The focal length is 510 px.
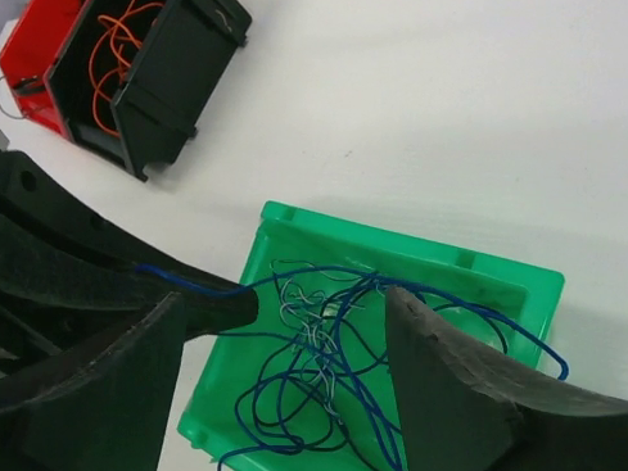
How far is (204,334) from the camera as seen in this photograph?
237mm

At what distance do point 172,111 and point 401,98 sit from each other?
0.18m

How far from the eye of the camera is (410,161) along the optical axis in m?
0.31

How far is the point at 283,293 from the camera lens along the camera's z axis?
303 mm

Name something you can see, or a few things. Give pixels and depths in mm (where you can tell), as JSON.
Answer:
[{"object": "black bin", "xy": [165, 46], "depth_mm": 374}, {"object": "blue cables", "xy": [338, 354]}]

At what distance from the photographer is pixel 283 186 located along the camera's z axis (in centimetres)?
35.8

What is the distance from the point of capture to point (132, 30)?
1.482ft

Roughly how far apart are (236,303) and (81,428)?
0.491 feet

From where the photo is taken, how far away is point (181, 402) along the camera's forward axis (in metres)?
0.34

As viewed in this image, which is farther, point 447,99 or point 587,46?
point 447,99

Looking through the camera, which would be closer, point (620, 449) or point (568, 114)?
point (620, 449)

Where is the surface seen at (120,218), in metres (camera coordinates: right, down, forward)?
(-0.171, -0.015, 0.443)

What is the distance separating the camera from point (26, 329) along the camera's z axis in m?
0.18

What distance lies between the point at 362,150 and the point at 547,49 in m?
0.12

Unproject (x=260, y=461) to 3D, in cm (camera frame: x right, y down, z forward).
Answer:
(-2.3, 9.7, 21.6)

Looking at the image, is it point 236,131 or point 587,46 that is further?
point 236,131

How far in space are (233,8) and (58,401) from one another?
1.300 ft

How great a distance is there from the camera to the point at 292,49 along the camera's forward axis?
15.71 inches
